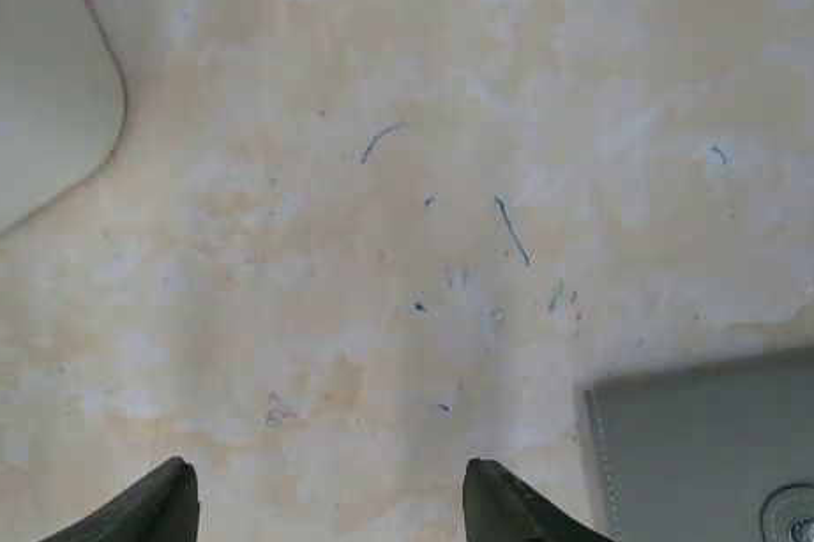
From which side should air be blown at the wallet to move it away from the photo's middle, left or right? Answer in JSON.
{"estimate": "left"}
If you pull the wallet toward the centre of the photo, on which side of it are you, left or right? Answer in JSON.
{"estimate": "left"}
